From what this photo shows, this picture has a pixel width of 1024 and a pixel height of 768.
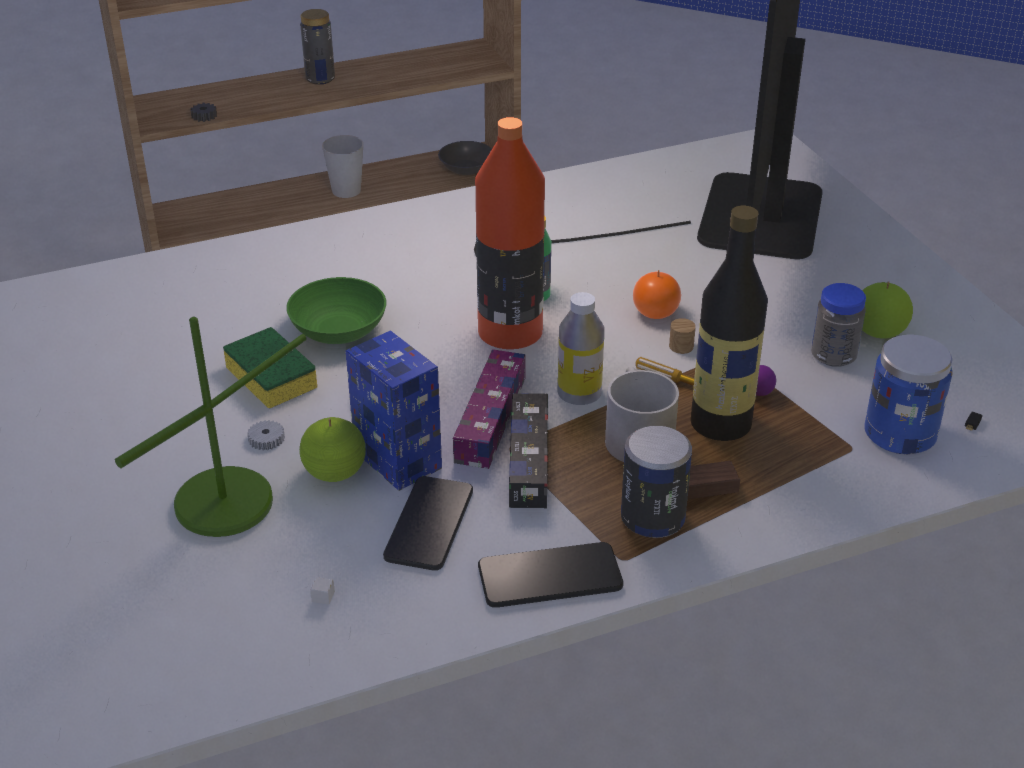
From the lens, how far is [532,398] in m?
1.760

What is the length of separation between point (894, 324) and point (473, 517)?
0.641 m

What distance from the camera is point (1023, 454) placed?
1734 mm

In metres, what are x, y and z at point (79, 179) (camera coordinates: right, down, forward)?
(-1.102, -0.521, 3.646)

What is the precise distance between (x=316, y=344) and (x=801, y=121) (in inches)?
92.00

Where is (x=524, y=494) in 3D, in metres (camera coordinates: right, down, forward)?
(0.014, 0.127, 1.645)

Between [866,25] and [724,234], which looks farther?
[866,25]

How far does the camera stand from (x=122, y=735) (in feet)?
4.591

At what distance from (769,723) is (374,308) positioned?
3.053 ft

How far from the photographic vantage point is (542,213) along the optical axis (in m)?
1.811

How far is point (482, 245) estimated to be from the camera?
1828 mm

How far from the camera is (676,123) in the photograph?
3.886 metres

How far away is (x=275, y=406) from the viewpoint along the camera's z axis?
1.809 metres

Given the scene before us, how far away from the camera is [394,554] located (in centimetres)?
158.7

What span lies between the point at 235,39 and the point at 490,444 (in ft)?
9.715

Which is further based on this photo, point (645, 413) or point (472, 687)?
point (472, 687)

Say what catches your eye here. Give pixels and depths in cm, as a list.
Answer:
- bottle (510, 242): 180.4 cm
- cylinder (682, 336): 188.1 cm

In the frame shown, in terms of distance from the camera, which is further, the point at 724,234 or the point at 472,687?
the point at 472,687
